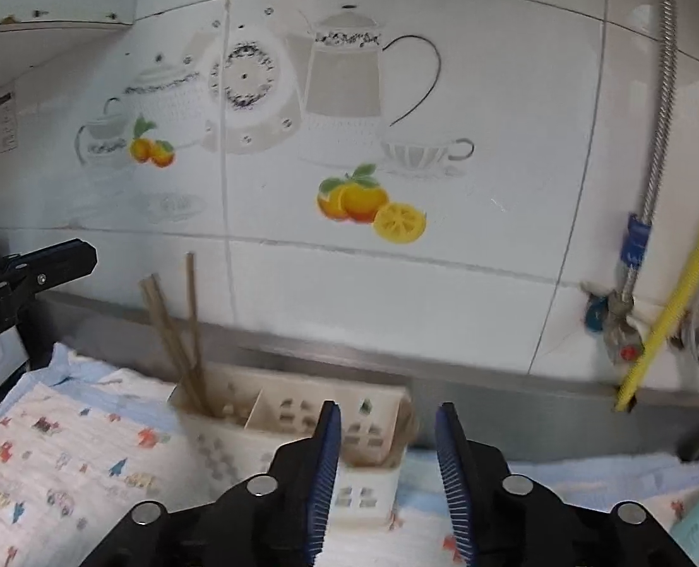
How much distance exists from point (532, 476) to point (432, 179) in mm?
346

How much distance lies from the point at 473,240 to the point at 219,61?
292 millimetres

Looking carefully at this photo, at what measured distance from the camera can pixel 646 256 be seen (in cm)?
28.8

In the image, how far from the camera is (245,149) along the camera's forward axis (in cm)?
34.4

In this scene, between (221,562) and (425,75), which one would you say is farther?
(425,75)

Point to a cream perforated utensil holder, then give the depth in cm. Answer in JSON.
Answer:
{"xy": [284, 414], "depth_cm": 33.5}

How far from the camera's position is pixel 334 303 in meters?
0.40

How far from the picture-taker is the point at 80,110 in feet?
1.18

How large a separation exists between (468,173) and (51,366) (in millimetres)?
658

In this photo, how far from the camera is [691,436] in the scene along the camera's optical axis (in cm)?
32.7

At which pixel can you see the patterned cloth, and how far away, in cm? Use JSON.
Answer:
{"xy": [69, 485], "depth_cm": 32.2}

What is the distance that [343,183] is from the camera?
0.34 m

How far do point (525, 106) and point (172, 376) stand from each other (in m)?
0.50

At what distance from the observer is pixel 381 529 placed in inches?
12.71

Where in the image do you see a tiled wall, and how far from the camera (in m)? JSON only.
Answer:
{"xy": [448, 75], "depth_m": 0.277}

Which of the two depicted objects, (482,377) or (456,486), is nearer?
(456,486)

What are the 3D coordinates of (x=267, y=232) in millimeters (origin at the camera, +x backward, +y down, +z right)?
(-377, -51, -81)

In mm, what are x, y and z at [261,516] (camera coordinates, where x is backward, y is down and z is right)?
(-66, 46, -19)

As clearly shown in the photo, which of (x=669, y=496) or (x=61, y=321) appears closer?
(x=669, y=496)

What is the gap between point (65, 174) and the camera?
0.41 metres
